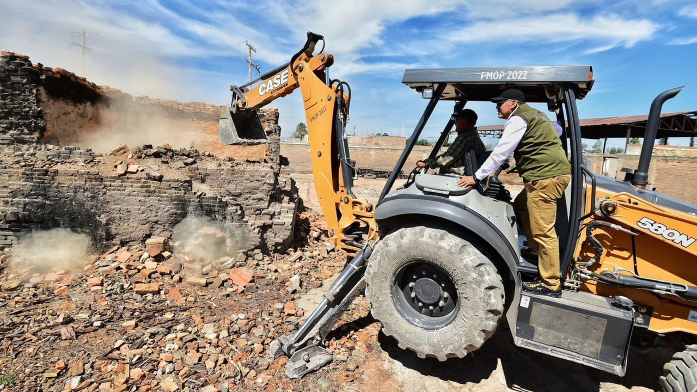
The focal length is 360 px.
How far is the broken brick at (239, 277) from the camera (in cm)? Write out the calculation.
Edge pixels: (229, 272), (252, 282)
True size: about 36.2 cm
Size in pixels = sqrt((252 - 229)^2 + (282 - 272)^2) = 25 px
Distance = focal length * true size / size in pixels = 360 * 36.2 / 25 = 521.3 cm
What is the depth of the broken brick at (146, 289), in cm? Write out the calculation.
Edge pixels: (134, 289), (159, 288)
True size: about 32.6 cm
Size in pixels = sqrt((159 - 134)^2 + (289 - 288)^2) = 25 px
Distance = focal length * true size / size in pixels = 360 * 32.6 / 25 = 469.4 cm
